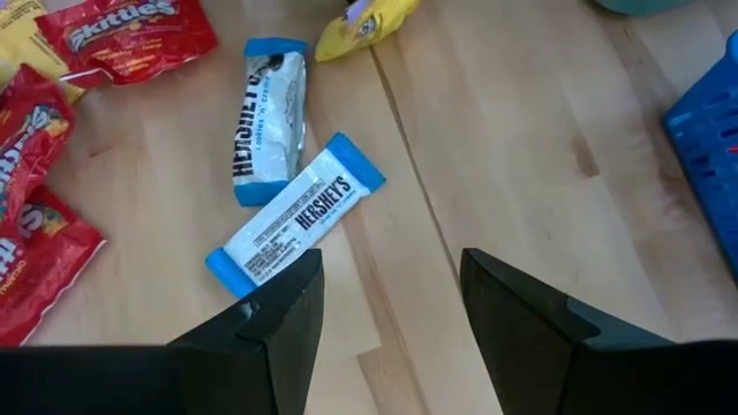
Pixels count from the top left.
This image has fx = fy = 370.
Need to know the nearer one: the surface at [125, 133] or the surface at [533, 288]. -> The surface at [533, 288].
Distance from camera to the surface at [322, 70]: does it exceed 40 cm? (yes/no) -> No.
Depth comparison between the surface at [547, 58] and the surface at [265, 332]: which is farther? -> The surface at [547, 58].
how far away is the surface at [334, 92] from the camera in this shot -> ~20.1 cm.
